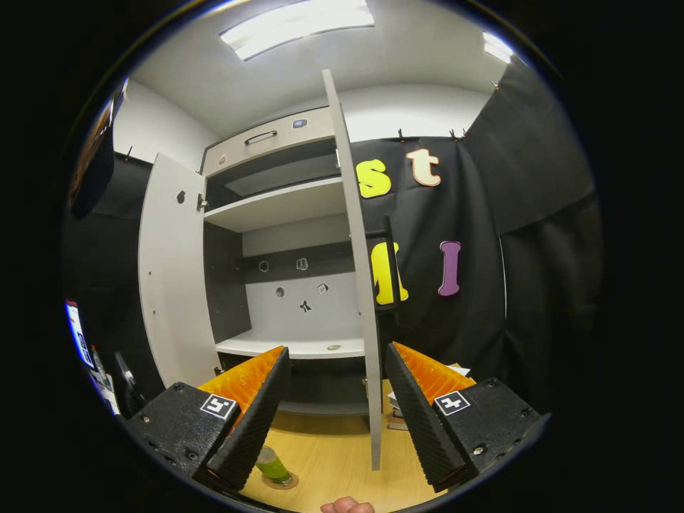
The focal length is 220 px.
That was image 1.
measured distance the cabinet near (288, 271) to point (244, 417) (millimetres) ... 751
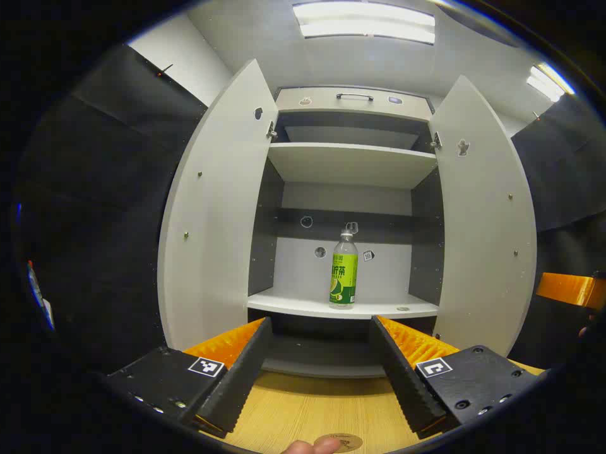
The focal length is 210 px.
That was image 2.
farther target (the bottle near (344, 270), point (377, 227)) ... point (377, 227)
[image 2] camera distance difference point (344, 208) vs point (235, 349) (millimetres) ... 583
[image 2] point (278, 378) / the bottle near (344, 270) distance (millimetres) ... 466
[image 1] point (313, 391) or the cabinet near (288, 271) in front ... point (313, 391)
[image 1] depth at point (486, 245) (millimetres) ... 891
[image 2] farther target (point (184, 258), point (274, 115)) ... point (274, 115)
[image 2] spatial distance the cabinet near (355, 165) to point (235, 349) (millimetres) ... 563
